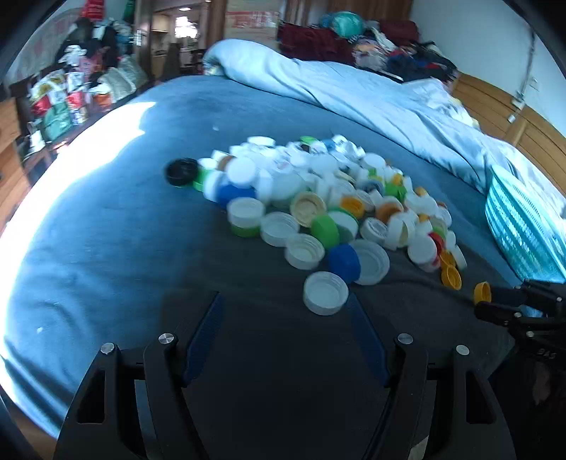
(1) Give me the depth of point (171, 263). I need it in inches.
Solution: 6.1 inches
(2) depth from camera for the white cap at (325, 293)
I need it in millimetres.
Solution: 144 millimetres
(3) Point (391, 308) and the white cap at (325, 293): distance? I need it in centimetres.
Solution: 6.1 centimetres
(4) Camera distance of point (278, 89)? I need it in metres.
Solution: 0.641 metres
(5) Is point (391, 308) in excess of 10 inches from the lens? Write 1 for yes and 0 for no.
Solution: 0
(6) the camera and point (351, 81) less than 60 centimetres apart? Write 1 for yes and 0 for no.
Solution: 0
